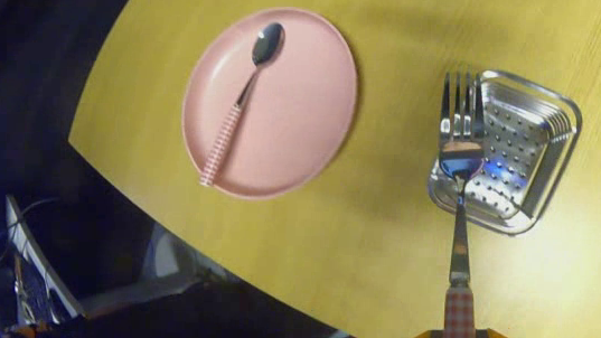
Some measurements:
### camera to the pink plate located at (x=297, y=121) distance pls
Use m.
0.368 metres

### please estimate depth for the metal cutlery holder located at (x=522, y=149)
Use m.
0.254 metres

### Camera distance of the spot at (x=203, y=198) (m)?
0.427 metres

